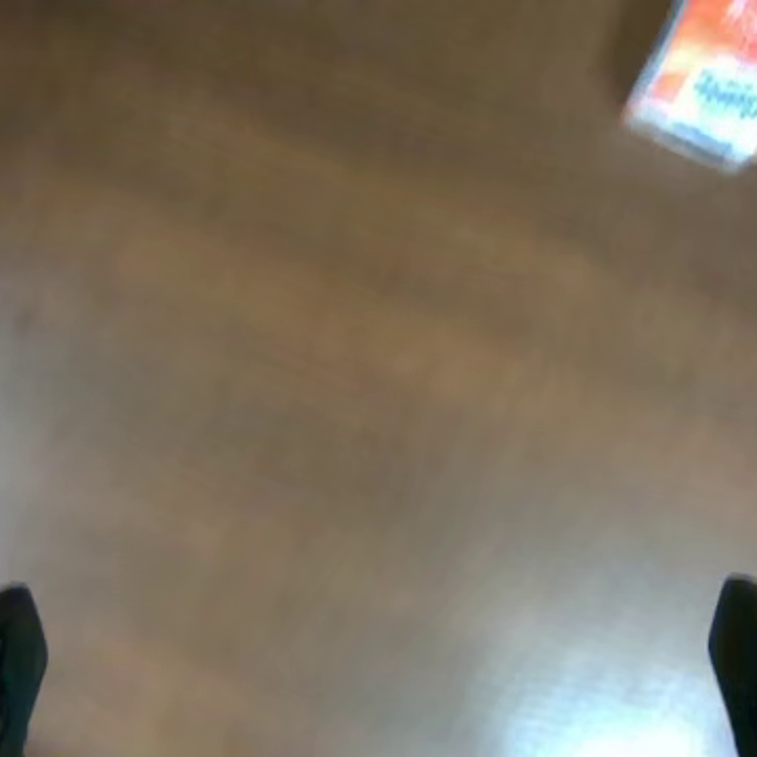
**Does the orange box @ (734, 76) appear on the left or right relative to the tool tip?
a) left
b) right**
b) right

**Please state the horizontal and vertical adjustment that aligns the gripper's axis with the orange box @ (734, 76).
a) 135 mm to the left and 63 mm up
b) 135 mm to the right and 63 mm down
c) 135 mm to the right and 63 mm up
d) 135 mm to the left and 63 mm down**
c) 135 mm to the right and 63 mm up

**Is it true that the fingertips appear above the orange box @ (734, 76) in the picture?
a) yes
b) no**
b) no

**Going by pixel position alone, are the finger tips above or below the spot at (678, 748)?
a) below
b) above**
b) above

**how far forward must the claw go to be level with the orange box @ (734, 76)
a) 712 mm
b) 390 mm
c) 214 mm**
c) 214 mm

